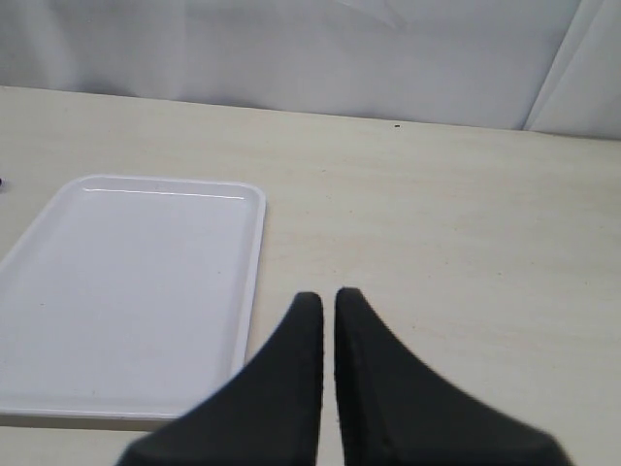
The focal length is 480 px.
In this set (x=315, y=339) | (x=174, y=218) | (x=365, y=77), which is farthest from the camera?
(x=365, y=77)

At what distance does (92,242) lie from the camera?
16.54 inches

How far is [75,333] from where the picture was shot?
0.34m

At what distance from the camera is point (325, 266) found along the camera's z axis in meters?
0.41

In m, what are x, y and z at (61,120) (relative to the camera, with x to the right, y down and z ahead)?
(-0.315, -0.119, 0.614)

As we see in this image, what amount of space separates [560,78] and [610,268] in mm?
283

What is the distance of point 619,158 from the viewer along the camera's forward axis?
624 millimetres

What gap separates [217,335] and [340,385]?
10.06 inches

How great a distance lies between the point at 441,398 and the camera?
67 millimetres

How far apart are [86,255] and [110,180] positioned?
0.11 meters

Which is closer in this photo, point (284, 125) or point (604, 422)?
point (604, 422)

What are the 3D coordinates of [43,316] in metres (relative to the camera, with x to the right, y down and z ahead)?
(-0.193, 0.074, 0.350)

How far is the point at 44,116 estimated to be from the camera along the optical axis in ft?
2.03

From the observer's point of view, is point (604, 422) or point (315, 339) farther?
point (604, 422)

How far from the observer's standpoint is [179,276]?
39.2cm

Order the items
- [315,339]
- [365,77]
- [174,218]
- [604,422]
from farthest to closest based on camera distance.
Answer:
1. [365,77]
2. [174,218]
3. [604,422]
4. [315,339]

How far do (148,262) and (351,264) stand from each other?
17.2 cm

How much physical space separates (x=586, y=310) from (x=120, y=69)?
624 millimetres

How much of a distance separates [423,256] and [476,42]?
31.5cm

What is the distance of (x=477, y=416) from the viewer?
0.06 metres

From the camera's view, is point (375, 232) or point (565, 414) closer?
point (565, 414)

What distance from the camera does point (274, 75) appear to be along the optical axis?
64.9 cm

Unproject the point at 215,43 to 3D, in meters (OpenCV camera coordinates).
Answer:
(-0.122, -0.224, 0.629)
